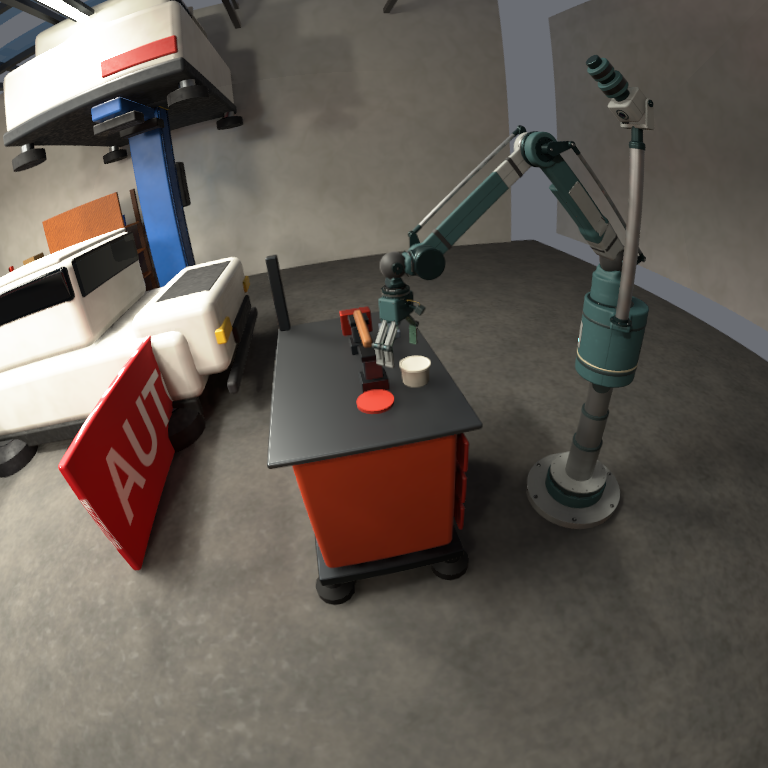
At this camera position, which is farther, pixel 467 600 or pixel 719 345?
pixel 719 345

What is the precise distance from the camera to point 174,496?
2.259 metres

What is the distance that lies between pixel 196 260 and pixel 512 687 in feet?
24.252

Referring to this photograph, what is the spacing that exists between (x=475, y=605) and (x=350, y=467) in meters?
0.912

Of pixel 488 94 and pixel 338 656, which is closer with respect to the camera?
pixel 338 656

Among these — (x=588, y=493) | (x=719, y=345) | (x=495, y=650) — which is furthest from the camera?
(x=719, y=345)

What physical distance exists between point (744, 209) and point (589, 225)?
193.60 inches

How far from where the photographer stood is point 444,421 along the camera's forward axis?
4.153 ft

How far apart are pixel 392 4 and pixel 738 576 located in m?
7.874

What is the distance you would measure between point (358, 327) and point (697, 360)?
3.543m

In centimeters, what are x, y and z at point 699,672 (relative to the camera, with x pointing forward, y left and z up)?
(99.4, -134.8, -123.3)

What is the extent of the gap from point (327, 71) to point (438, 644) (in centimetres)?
748.2

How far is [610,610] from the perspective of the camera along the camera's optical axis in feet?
4.566

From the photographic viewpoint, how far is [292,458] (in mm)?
1173

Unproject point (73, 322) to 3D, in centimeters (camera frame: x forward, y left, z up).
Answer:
(237.6, 237.2, 47.0)

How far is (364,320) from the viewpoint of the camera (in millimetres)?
1562

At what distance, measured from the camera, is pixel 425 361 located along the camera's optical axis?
146.1cm

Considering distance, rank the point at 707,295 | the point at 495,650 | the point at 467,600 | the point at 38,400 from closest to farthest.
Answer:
1. the point at 495,650
2. the point at 467,600
3. the point at 38,400
4. the point at 707,295

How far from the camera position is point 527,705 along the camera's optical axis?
3.658ft

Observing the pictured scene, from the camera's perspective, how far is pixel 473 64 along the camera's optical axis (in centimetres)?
547.4

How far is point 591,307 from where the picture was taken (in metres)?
1.443

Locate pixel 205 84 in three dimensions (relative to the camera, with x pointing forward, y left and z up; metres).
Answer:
(3.280, 2.009, 3.371)

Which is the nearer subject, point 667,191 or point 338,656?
point 338,656
